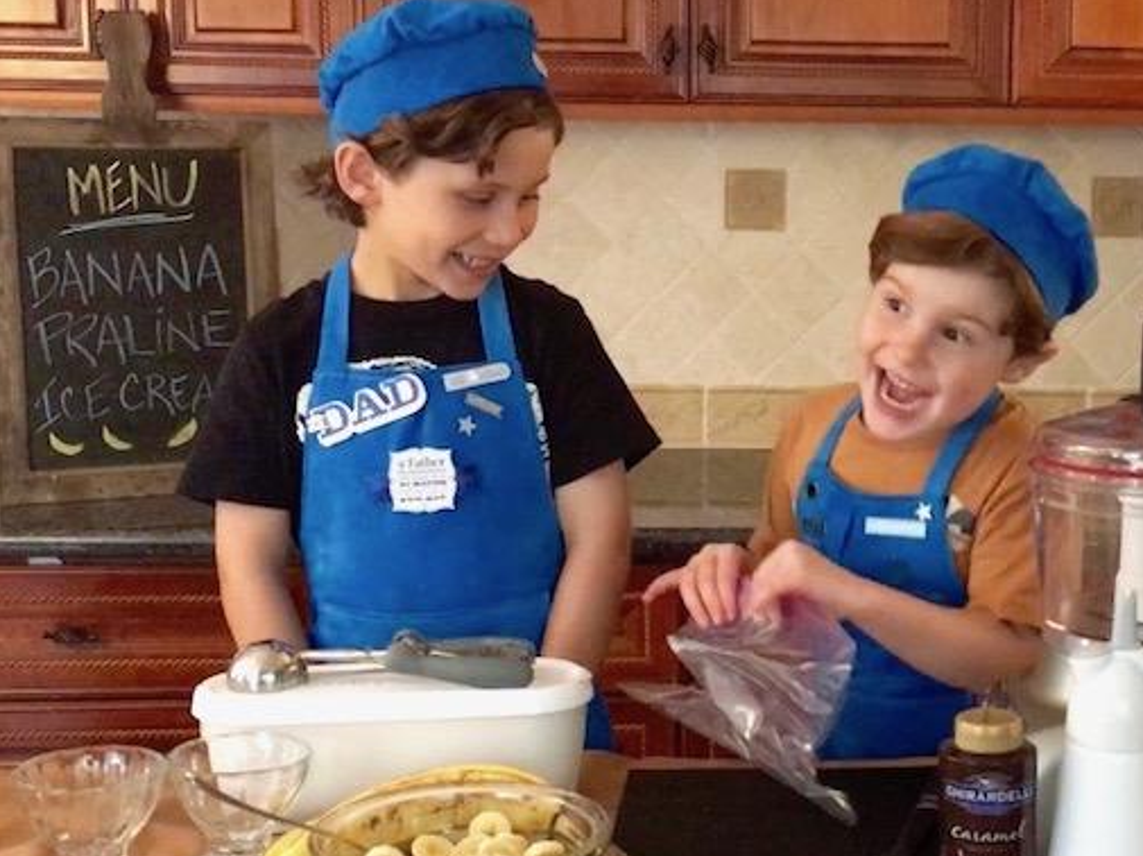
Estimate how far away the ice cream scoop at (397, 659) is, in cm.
109.2
